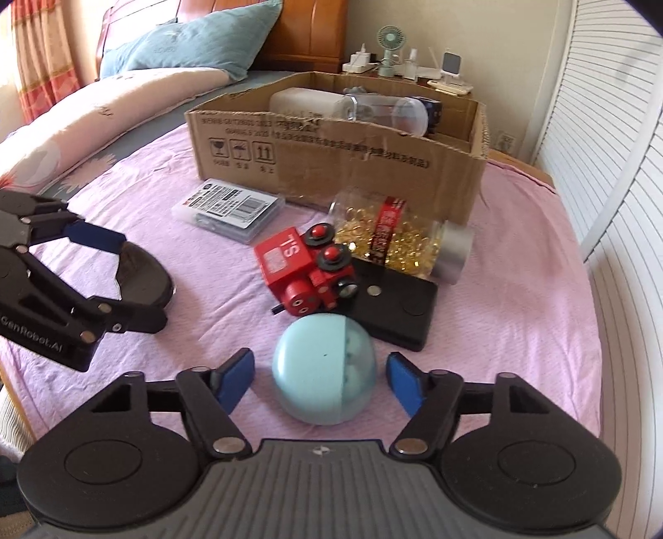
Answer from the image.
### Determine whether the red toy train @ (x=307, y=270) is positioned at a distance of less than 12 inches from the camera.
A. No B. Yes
B. Yes

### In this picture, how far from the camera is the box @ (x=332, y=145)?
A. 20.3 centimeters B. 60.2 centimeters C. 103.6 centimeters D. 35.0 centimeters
A. 20.3 centimeters

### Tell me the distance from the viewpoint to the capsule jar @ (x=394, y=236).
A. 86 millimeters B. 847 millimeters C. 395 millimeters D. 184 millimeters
D. 184 millimeters

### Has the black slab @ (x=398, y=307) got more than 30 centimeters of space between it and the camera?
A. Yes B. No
B. No

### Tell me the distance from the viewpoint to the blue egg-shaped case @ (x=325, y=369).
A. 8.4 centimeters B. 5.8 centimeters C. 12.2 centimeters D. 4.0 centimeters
C. 12.2 centimeters

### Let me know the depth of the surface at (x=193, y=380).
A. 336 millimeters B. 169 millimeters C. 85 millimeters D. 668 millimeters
C. 85 millimeters

